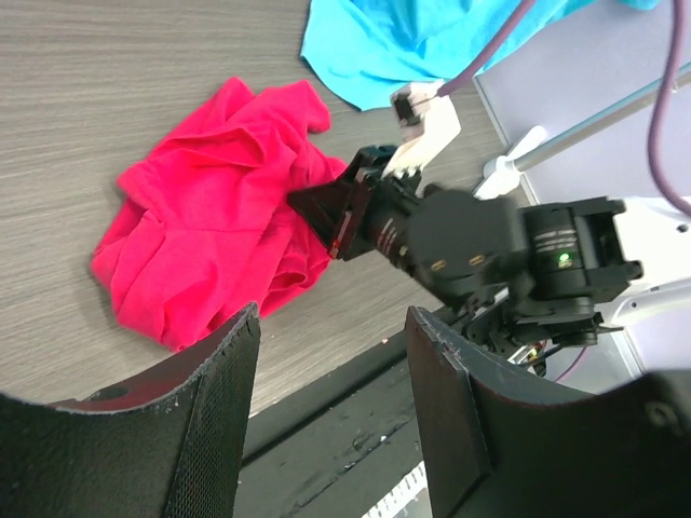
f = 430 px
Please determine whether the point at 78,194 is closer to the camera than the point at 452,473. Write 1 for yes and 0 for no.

0

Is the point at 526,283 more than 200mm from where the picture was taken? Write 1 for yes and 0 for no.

1

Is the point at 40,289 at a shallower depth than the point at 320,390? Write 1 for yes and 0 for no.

1

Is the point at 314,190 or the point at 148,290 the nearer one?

point at 148,290

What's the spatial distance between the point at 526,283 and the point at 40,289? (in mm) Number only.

361

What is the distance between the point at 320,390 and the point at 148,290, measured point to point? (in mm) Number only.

204

